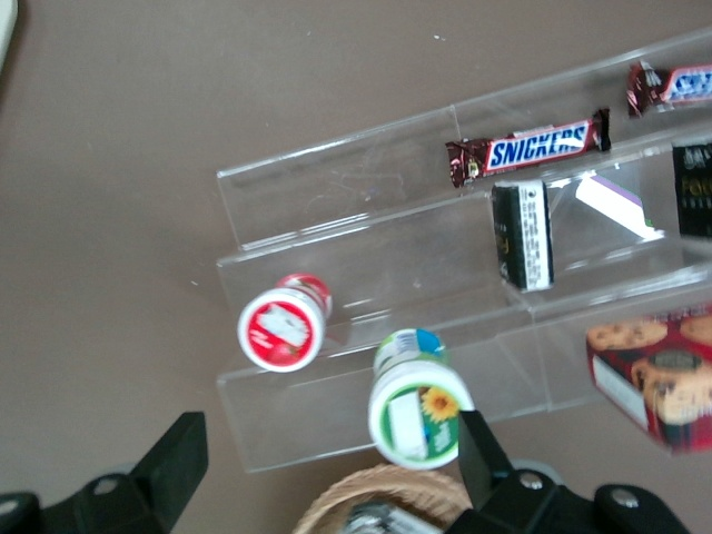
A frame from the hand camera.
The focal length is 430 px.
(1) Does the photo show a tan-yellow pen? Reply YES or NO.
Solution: NO
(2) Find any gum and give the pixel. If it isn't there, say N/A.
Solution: (416, 402)
